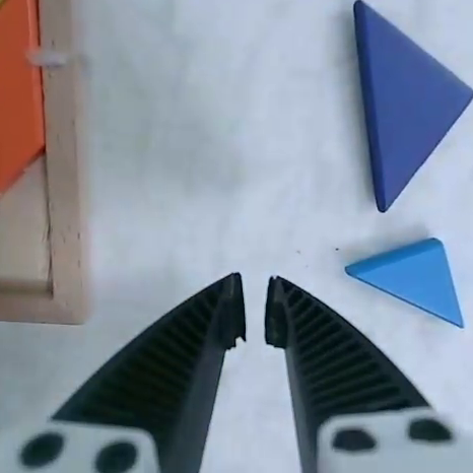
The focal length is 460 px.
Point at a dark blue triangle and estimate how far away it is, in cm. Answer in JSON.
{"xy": [406, 100], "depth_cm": 14.7}
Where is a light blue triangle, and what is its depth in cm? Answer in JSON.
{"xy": [411, 277], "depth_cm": 16.0}
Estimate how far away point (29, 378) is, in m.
0.175
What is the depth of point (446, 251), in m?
0.166
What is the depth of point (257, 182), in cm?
15.9
